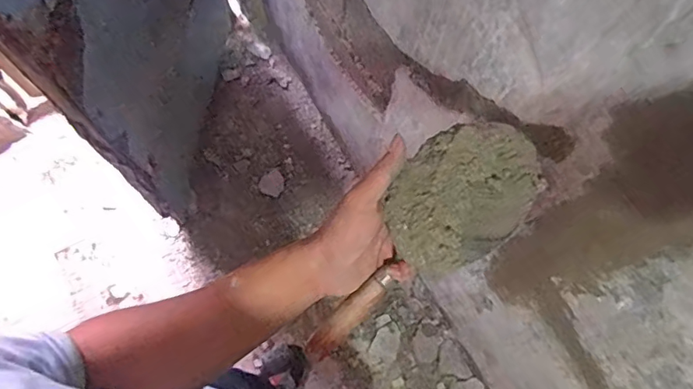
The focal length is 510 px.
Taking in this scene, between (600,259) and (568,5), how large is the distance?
0.983 ft

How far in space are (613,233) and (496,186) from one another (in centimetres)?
20.6

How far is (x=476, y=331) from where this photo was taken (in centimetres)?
128.0

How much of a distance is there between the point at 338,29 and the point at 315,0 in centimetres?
9.9

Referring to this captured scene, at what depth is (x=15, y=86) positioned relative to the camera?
1.489 m

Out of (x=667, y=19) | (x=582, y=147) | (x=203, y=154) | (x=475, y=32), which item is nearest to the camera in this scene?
(x=667, y=19)

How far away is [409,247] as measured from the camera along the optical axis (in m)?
0.434

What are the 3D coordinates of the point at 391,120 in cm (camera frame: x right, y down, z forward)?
(9.2, -15.2, 105.2)

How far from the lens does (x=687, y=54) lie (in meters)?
0.386

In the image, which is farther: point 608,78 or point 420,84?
point 420,84

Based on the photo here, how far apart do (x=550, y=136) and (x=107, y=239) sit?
1348 mm

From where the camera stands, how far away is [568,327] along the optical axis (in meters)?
0.769

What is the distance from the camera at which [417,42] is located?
30.86 inches

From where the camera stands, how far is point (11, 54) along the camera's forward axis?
2.192ft

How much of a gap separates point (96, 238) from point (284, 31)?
83.0 cm

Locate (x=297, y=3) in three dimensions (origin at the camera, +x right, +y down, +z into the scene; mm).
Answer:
(-124, -488, 1303)

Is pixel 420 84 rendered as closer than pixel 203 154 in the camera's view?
Yes

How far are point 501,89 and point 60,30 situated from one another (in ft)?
1.961

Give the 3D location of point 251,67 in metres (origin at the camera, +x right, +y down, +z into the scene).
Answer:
(-0.314, -0.423, 1.694)

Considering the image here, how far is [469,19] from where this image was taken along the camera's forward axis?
63.3cm

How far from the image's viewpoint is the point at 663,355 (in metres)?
0.590

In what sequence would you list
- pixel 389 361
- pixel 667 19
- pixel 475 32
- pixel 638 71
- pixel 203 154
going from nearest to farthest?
pixel 667 19 < pixel 638 71 < pixel 475 32 < pixel 389 361 < pixel 203 154
